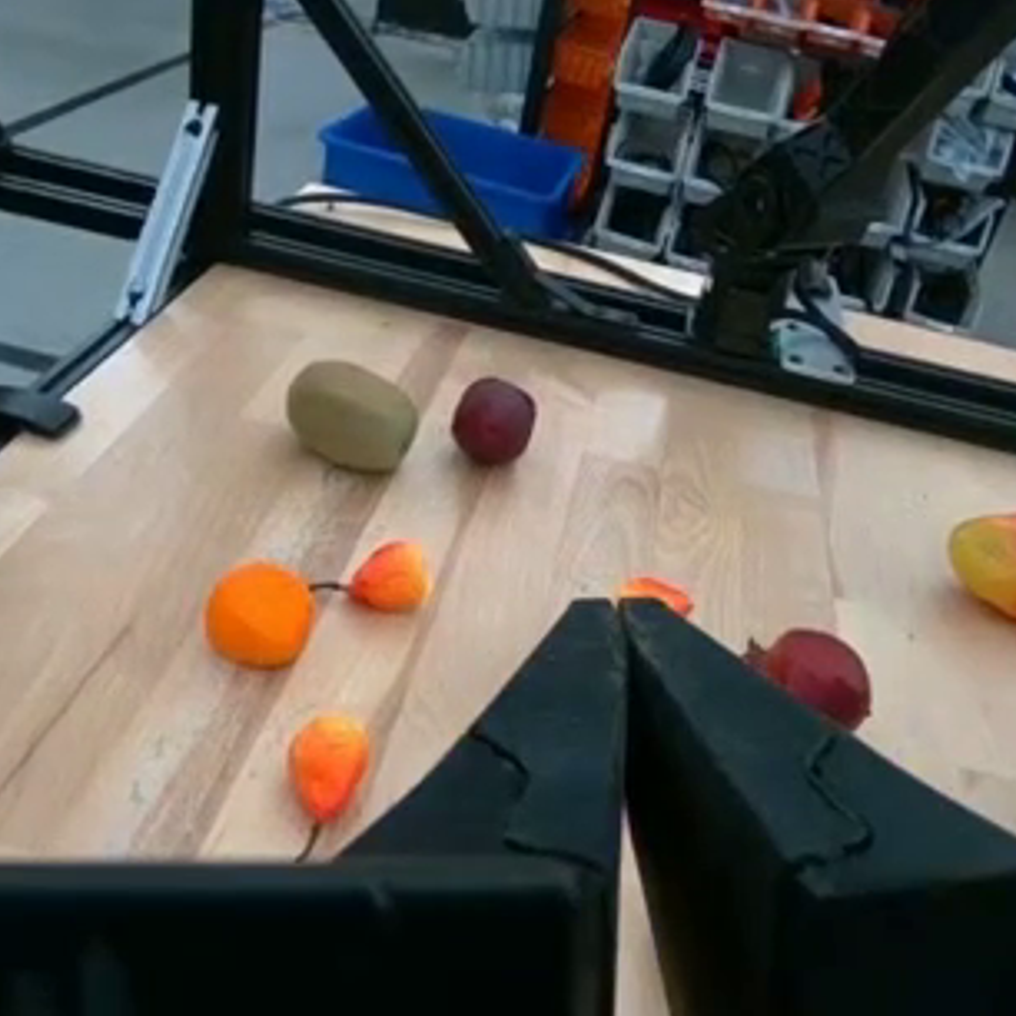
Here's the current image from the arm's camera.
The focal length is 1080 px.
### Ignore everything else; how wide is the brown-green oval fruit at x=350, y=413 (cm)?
Best guess: 6.8 centimeters.

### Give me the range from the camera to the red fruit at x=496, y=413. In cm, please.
Depth: 57.2 centimeters.

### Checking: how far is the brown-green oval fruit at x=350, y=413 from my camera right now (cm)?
Roughly 54.8 centimeters from the viewpoint.

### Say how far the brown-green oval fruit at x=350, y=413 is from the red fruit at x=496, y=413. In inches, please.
They're about 3.1 inches apart.

